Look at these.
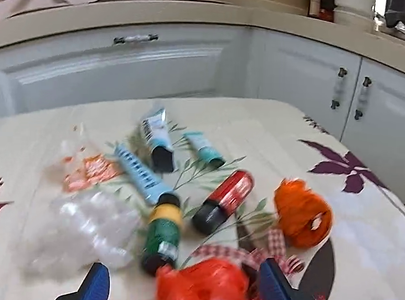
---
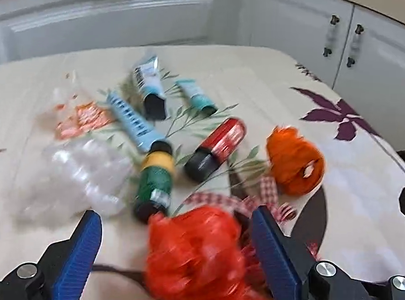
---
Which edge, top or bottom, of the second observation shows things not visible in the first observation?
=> bottom
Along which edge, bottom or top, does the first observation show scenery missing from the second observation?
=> top
